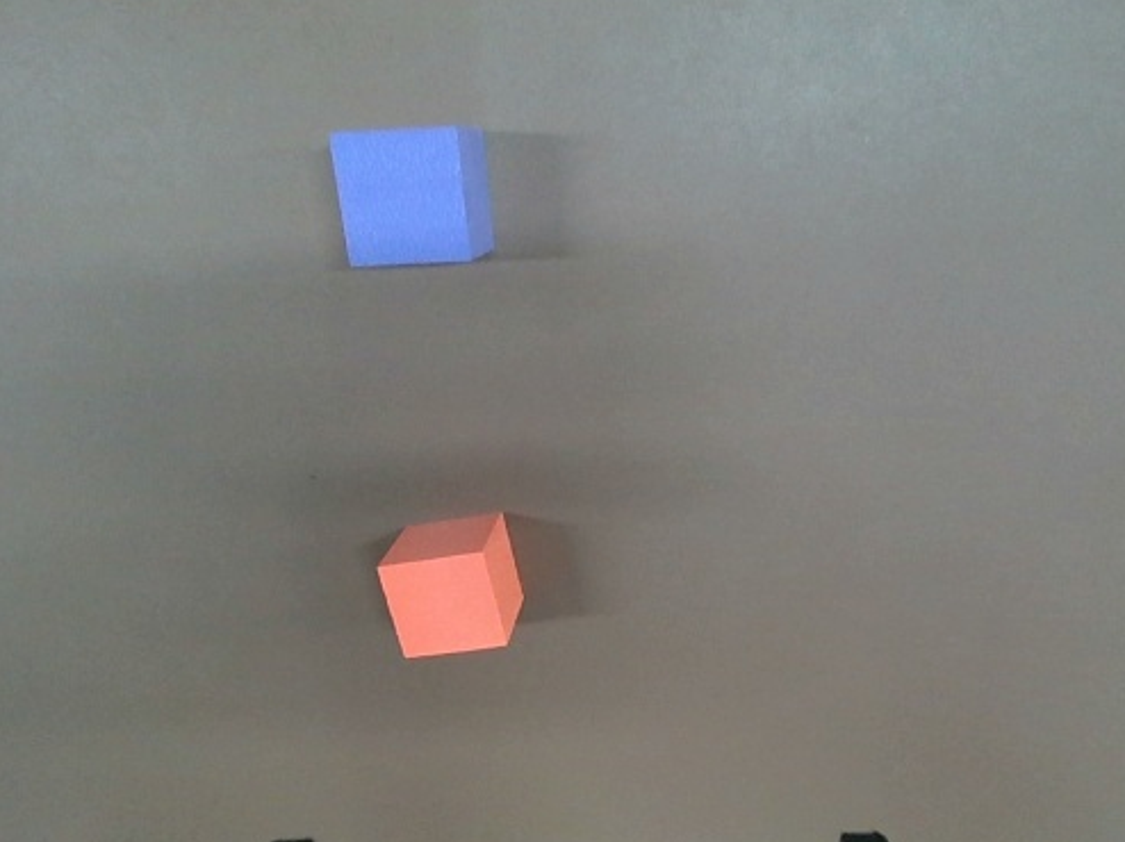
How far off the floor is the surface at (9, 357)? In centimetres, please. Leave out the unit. 0.0
